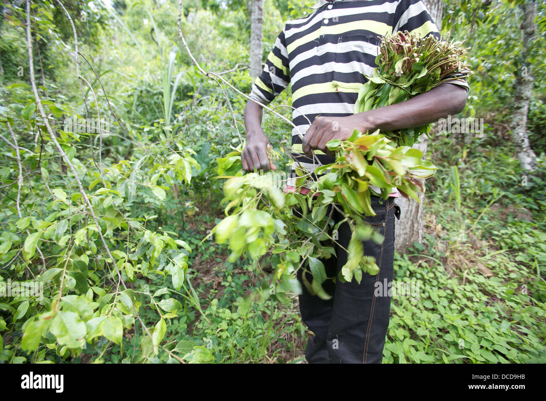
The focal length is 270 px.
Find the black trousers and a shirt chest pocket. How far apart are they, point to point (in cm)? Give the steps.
Black trousers: pixel (352, 299), depth ≈ 67.3 cm
Shirt chest pocket: pixel (355, 56), depth ≈ 66.8 cm
Difference across the image ≈ 59.5 cm
Depth difference = 67.3 - 66.8 = 0.5 cm
Distance = √(difference across the image² + depth difference²) = √(59.5² + 0.5²) = 59.5 cm
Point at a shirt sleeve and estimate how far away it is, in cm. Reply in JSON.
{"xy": [273, 74], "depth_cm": 84.8}
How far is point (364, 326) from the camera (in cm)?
68.1
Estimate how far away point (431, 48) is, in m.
0.54
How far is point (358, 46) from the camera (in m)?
0.67
